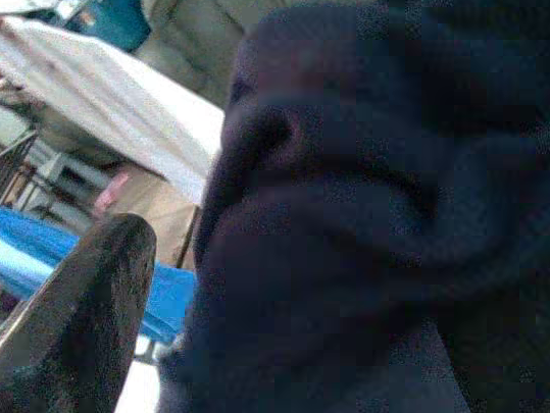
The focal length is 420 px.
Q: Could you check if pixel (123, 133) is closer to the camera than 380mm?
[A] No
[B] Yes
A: [A] No
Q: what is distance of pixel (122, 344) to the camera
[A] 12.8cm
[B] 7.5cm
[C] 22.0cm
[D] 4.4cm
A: [B] 7.5cm
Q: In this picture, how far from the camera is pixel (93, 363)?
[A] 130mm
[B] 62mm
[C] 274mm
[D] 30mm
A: [B] 62mm
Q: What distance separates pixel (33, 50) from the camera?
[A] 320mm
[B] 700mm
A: [B] 700mm
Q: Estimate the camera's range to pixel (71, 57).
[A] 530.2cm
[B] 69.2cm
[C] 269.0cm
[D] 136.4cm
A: [B] 69.2cm
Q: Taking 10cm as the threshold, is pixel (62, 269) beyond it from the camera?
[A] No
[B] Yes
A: [A] No
